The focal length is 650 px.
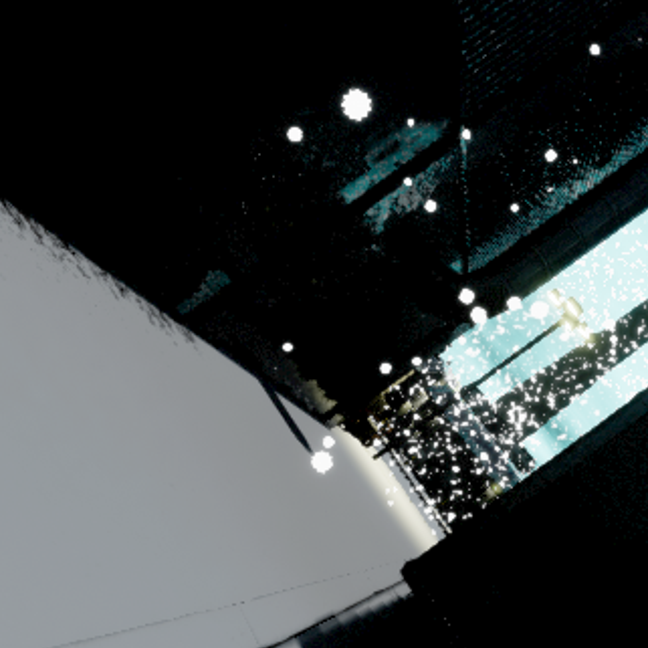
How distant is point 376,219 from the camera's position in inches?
399

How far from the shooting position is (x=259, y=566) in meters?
5.41

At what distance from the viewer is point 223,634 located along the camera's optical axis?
3.90 metres

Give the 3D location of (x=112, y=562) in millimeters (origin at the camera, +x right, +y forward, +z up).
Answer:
(-1108, 3502, -1280)

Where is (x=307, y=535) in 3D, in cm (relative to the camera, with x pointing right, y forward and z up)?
(-16, 760, -254)

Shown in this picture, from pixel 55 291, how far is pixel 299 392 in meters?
9.59

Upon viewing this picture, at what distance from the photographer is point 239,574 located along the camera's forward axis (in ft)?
16.1

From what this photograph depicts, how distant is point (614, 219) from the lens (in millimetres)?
11731

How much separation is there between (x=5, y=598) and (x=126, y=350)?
3.74 meters

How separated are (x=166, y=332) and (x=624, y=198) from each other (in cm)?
865

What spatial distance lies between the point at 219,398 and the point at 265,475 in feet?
3.96

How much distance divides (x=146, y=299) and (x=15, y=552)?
18.9 feet

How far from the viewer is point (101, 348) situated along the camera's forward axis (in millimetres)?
5688

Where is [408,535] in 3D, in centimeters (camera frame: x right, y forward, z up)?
(247, 1792, -609)

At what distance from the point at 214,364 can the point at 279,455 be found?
162 centimetres

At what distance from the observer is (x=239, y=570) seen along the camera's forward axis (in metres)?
4.97

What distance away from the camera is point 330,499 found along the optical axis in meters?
10.6

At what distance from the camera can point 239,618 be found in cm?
428
